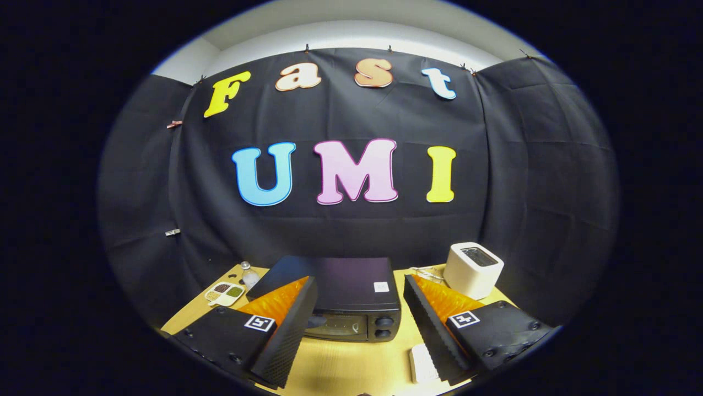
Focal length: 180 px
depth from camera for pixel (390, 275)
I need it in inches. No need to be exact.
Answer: roughly 15 inches
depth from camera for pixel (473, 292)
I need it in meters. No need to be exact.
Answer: roughly 0.38 meters
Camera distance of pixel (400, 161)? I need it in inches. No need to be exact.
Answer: roughly 30 inches
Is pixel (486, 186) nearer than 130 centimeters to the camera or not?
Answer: yes
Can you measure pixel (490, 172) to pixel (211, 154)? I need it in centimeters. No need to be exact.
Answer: roughly 150 centimeters
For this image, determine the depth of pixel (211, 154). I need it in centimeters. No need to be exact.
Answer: roughly 67 centimeters
